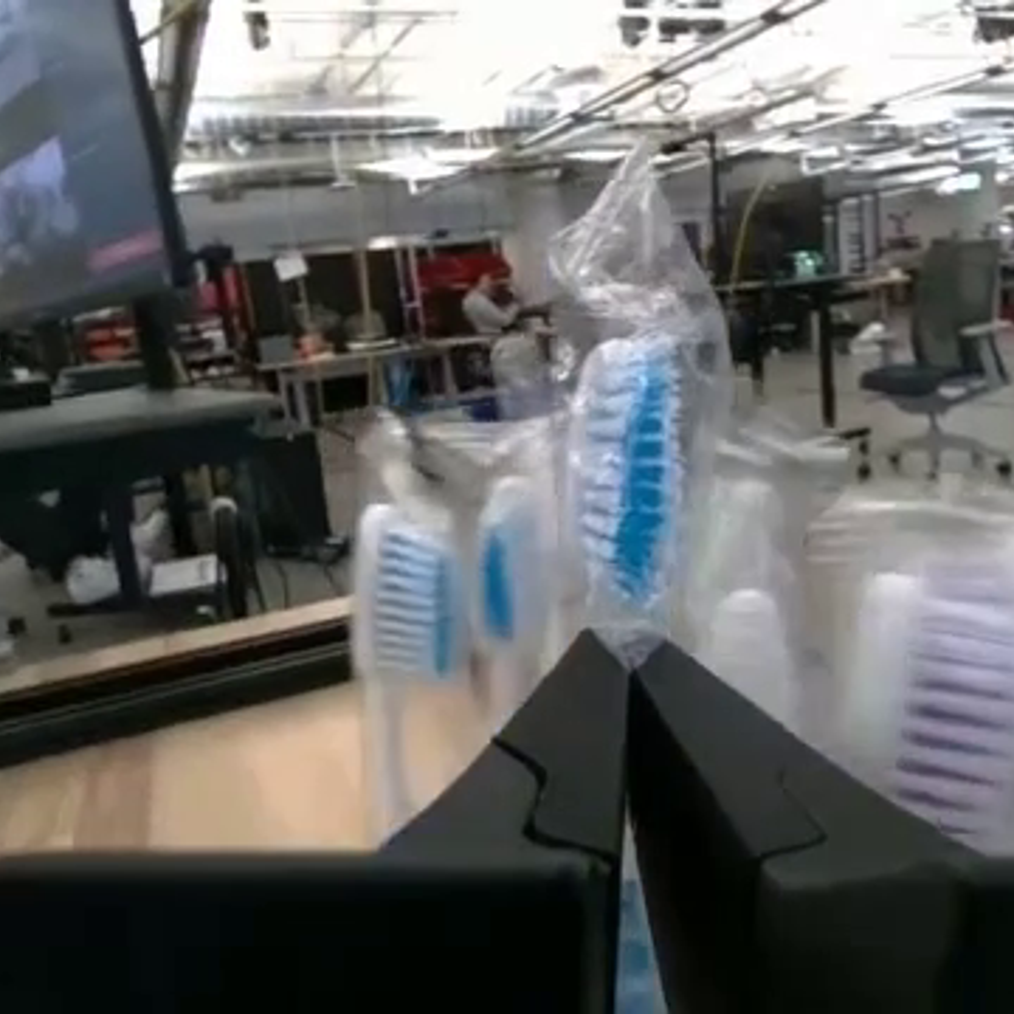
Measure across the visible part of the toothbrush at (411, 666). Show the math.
Physical size ≈ 1.9 cm
Edges: (356, 666), (466, 666)
Size in the image = 466 − 356 = 110 px
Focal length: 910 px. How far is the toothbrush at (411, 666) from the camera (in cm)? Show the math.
Depth = focal length × physical size ÷ size in the image = 910 × 1.9 ÷ 110 = 15.7 cm
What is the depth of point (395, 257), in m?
5.450
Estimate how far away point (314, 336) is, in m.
5.453
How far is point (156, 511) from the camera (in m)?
3.734
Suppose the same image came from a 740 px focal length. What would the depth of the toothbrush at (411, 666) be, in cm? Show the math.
Depth = focal length × physical size ÷ size in the image = 740 × 1.9 ÷ 110 = 12.8 cm
